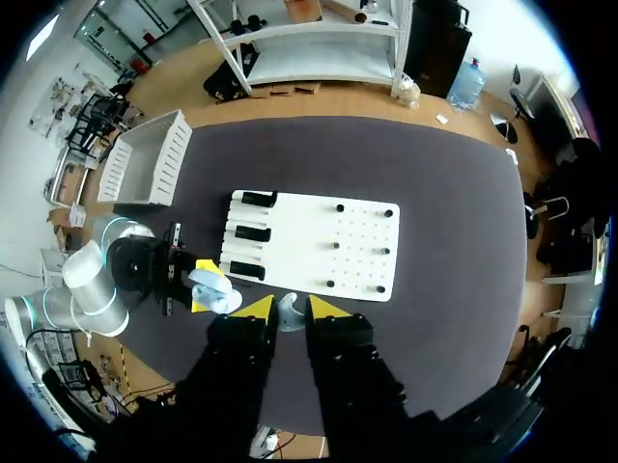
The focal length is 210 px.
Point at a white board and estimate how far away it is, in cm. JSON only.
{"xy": [301, 259], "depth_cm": 32.3}
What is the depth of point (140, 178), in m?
0.46
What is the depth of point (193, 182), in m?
0.41
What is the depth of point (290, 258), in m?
0.33
